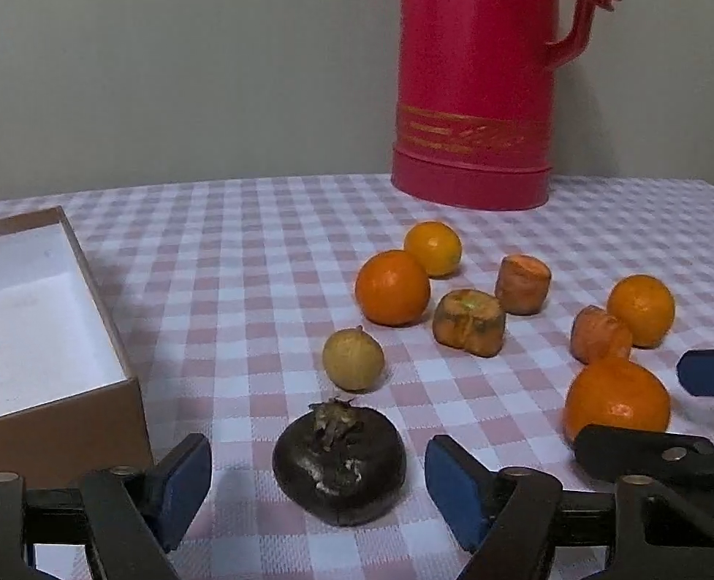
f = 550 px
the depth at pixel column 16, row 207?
It's roughly 17.8 inches from the lens.
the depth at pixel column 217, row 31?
It's roughly 19.4 inches from the lens.
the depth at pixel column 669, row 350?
It's roughly 10.4 inches from the lens.
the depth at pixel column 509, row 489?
It's roughly 3.9 inches from the lens.
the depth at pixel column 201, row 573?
It's roughly 5.6 inches from the lens.
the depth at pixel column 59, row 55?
It's roughly 18.3 inches from the lens.
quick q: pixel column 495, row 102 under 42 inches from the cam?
Yes.
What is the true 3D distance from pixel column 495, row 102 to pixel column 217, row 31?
Estimated: 11.1 inches.
